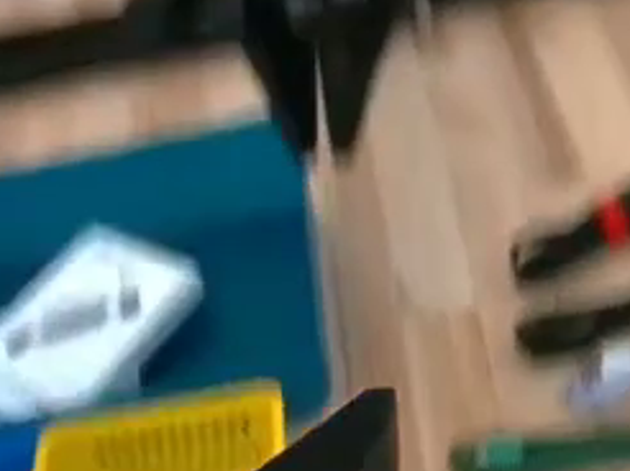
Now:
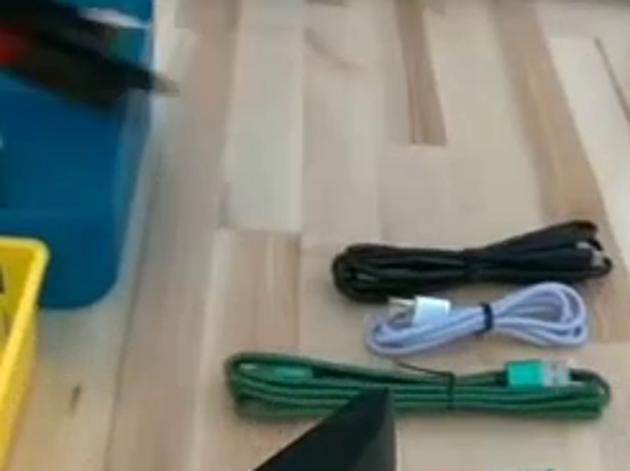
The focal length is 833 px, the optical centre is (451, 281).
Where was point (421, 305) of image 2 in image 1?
[606, 358]
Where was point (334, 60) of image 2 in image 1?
[459, 112]
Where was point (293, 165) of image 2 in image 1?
[451, 235]
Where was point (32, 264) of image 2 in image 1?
[273, 415]
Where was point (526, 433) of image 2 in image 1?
out of view
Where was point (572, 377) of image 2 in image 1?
out of view
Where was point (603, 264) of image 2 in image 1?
out of view
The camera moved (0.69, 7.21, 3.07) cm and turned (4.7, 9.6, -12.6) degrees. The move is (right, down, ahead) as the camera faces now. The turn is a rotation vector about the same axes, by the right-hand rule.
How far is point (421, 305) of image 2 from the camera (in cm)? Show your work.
Same point in image 1: (606, 358)
Lens distortion: small
With the camera's turn undone = (606, 358) rotated by (-4.7, -9.6, 12.6) degrees = (439, 442)
Parallax in y = 442 - 305 = 137 px
Pixels from centre = 442 - 281 = 161 px
Depth = (focal length × move down - pixels from centre × move ahead) / parallax = (833 × 7.21 - 161 × 3.07) / 137 = (6005.93 - 494.27) / 137 = 5511.66 / 137 = 40.2 cm
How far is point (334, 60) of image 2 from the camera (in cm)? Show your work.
Same point in image 1: (459, 112)
Lens distortion: small
With the camera's turn undone = (459, 112) rotated by (-4.7, -9.6, 12.6) degrees = (350, 171)
Parallax in y = 171 - 60 = 111 px
Pixels from centre = 171 - 281 = -110 px
Depth = (focal length × move down - pixels from centre × move ahead) / parallax = (833 × 7.21 - (-110) × 3.07) / 111 = (6005.93 - (-337.7)) / 111 = 6343.63 / 111 = 57.1 cm
